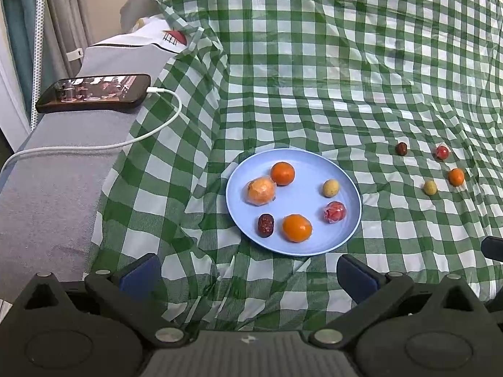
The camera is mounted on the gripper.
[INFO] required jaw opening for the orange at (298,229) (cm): 4.0
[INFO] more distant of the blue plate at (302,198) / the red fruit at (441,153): red fruit
